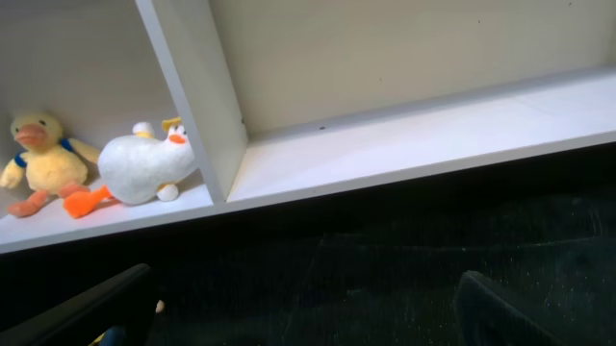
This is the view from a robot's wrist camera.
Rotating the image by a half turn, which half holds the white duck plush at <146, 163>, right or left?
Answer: right
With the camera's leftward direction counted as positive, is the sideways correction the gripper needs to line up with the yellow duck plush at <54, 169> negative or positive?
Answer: positive
